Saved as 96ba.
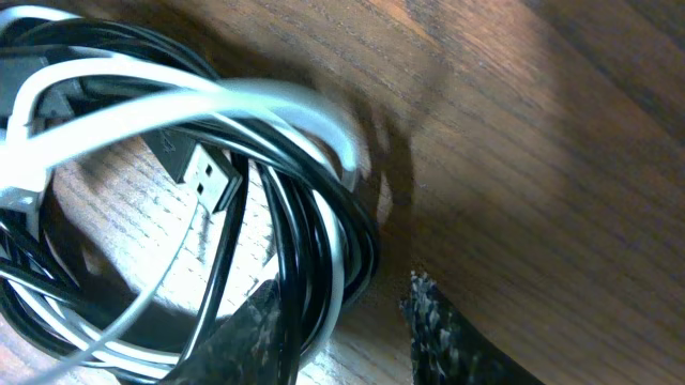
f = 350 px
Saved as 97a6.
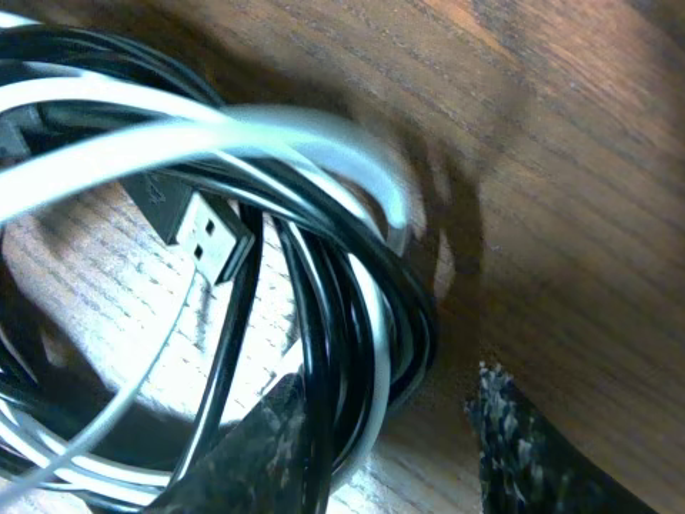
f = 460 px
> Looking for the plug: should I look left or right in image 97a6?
Left.
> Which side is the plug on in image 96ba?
Left.
